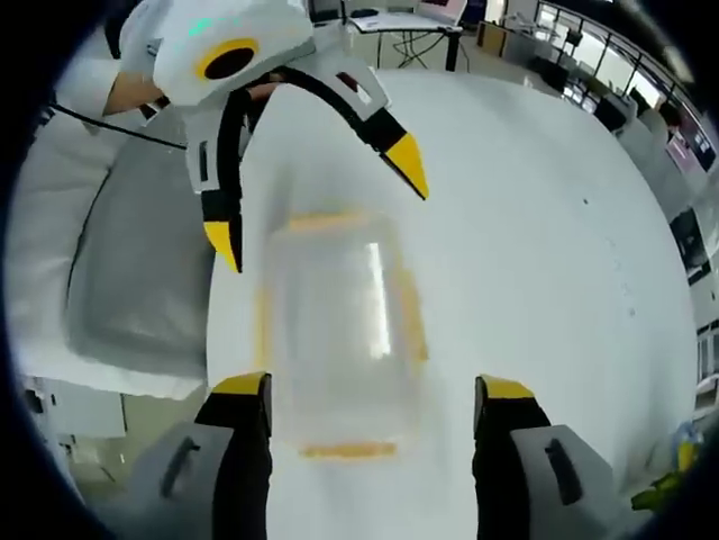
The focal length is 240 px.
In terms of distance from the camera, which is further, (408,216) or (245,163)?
(245,163)

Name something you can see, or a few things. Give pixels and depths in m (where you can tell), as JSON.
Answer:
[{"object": "chair", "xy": [134, 270]}, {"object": "container", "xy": [337, 326], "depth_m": 0.222}]

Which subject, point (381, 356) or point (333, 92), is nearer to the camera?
point (333, 92)

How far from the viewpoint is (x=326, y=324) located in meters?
0.223

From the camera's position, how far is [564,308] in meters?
0.212

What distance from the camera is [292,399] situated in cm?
19.6

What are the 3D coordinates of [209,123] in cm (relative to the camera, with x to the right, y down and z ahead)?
(-9.6, -9.2, 9.8)

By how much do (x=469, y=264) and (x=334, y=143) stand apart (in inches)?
10.40

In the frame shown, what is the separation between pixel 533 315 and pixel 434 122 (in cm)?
34.2

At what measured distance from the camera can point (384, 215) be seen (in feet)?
0.875

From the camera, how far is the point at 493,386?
0.089m

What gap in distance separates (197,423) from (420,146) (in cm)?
37.9

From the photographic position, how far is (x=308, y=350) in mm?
214

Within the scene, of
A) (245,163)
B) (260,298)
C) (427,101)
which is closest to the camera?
(260,298)

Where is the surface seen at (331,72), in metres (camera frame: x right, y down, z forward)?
(-0.021, -0.114, 0.097)

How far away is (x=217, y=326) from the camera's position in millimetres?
226

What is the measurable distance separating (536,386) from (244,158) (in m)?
0.526

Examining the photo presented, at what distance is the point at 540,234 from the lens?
250mm
